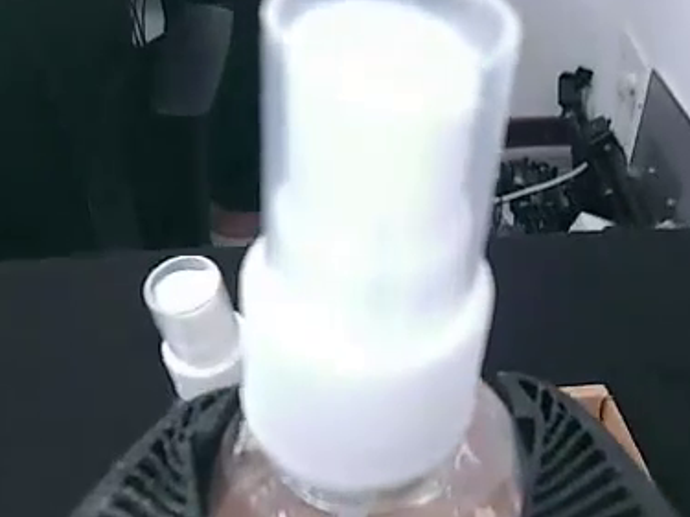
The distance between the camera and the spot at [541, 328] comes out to 14.4 inches.
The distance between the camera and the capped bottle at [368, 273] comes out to 3.3 inches.
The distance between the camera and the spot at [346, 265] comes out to 3.3 inches.
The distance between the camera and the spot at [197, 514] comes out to 4.0 inches.
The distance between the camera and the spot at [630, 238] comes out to 16.0 inches.
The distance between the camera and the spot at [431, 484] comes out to 4.0 inches.
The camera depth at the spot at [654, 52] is 45.8 inches.
